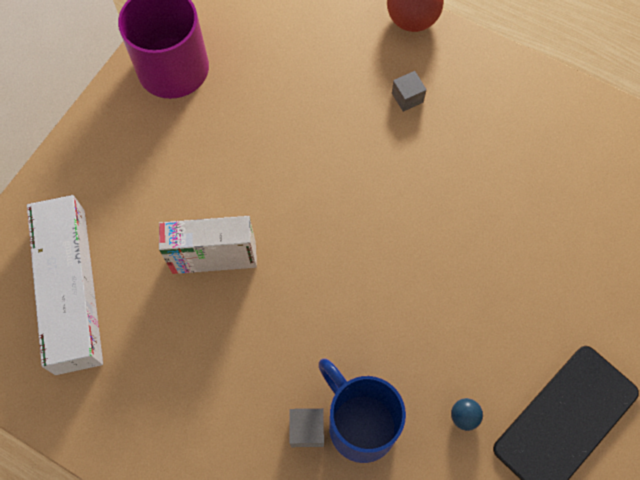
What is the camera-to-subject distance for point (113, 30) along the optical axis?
1.48 m

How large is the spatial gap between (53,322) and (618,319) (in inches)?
22.48

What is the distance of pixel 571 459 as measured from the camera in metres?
0.74

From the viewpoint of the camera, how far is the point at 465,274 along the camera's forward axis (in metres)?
0.82

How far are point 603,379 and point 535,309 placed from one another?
95mm

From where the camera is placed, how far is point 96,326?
0.79 m

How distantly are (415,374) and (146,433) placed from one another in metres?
0.27

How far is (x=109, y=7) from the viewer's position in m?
1.43

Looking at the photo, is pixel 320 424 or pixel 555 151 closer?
pixel 320 424

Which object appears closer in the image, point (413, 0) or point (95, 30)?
point (413, 0)

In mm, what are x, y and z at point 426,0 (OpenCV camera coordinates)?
(120, -271, 876)

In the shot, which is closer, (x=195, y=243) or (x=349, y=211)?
(x=195, y=243)

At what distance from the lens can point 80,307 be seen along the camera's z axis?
30.13 inches

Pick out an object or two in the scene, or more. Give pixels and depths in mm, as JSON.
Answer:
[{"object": "ball", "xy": [467, 414], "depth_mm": 736}, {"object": "mug", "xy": [363, 414], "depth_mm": 763}]

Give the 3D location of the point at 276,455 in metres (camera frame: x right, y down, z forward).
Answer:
(-0.042, 0.209, 0.753)

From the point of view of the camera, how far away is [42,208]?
0.80 m

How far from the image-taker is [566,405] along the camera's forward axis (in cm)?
76.1

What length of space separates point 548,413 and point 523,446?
0.137ft
